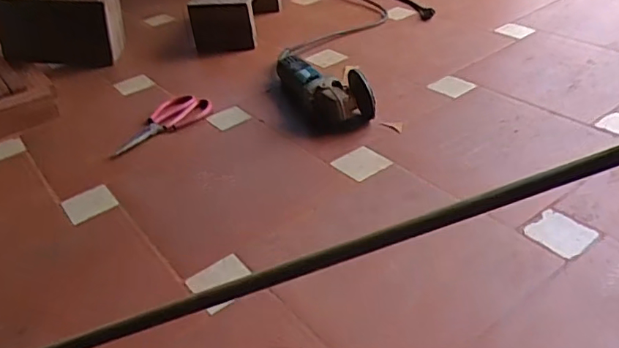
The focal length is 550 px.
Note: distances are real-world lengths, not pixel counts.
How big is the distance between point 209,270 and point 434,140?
41.4 cm

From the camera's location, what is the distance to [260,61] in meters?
1.254

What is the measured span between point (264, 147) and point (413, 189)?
27.8 centimetres

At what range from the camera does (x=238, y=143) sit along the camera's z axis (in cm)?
95.3

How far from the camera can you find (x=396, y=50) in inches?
47.44

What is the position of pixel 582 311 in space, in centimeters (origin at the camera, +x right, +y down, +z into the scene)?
(30.1, 15.2, 60.4)

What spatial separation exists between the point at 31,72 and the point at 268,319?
885mm

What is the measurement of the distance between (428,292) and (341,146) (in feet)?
1.106

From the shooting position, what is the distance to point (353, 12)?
1370 millimetres

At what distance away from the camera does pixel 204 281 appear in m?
0.698

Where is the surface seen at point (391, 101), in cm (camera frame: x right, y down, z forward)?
(15.0, -13.3, 99.6)

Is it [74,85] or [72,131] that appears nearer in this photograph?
[72,131]

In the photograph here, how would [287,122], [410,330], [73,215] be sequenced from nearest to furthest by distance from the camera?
[410,330] → [73,215] → [287,122]

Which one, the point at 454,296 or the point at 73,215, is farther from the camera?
the point at 73,215

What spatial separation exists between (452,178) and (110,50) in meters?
0.875

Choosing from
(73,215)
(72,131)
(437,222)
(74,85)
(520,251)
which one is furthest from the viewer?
(74,85)

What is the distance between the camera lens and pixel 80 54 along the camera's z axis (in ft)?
4.356

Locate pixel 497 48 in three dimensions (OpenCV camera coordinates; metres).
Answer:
(0.401, -0.267, 1.164)

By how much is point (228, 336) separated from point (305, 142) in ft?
1.289

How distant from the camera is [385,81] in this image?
106.9 cm

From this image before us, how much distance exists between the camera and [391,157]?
867 mm

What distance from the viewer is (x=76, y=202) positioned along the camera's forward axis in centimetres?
84.6

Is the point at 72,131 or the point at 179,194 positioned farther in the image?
the point at 72,131
